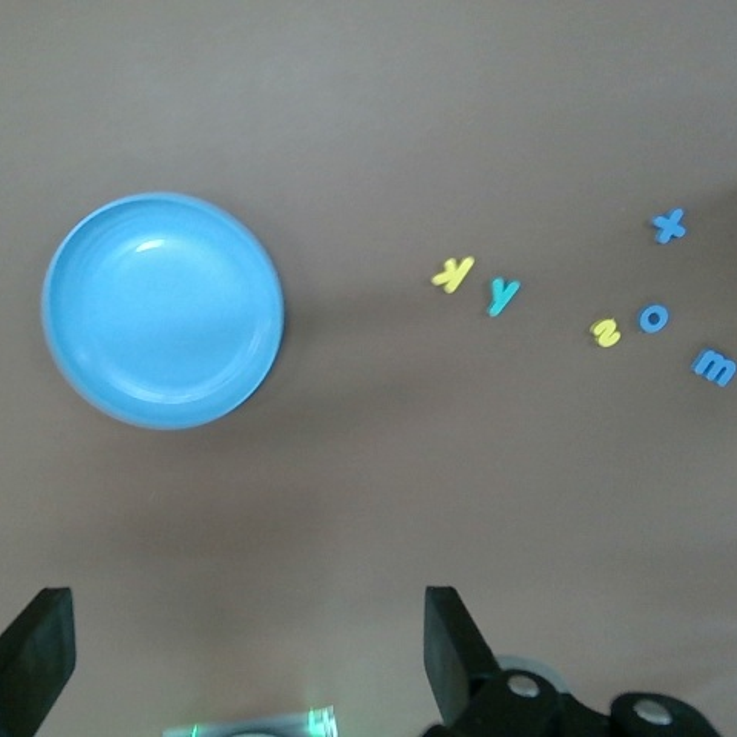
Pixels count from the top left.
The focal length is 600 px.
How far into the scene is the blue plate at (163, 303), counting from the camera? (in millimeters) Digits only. 508
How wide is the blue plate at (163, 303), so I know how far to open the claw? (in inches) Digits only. 7.8
